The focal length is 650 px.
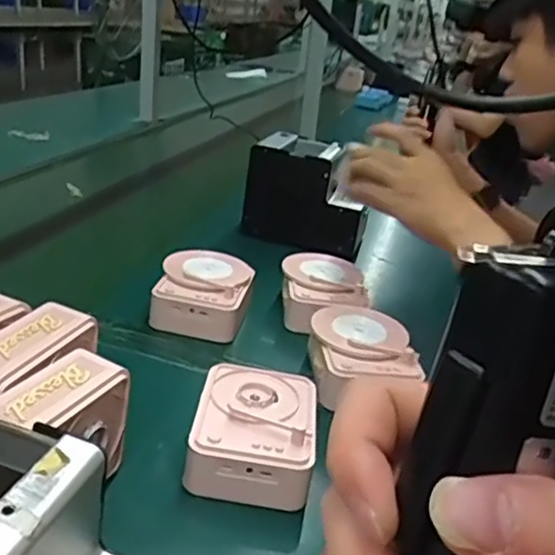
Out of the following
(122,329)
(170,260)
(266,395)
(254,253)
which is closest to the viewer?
(266,395)

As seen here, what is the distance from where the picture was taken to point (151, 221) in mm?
1726

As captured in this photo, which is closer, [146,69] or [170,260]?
[170,260]

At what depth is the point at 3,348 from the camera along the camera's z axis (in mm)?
459

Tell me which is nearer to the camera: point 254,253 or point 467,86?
point 254,253

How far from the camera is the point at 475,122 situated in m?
2.387

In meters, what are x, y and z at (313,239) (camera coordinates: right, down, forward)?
(0.056, -0.059, 1.014)

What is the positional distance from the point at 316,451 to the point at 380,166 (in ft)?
1.007

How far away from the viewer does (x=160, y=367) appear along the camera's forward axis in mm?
647

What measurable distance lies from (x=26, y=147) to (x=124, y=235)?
0.344 metres

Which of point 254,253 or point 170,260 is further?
point 254,253

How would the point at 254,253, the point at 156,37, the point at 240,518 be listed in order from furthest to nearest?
the point at 156,37
the point at 254,253
the point at 240,518

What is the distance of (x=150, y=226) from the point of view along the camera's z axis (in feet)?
5.670

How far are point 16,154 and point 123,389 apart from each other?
3.724 ft

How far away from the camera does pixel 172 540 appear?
461 millimetres

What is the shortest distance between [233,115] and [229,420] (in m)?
2.068

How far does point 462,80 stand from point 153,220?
64.60 inches

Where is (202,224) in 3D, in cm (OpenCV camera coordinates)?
(-20.7, -14.5, 179.1)

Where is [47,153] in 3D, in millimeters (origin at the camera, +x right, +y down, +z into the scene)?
(-517, -278, 1458)

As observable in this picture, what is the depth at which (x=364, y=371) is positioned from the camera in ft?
2.048

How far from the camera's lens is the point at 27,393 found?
414 millimetres

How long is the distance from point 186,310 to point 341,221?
36.6cm

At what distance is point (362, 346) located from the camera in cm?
64.1
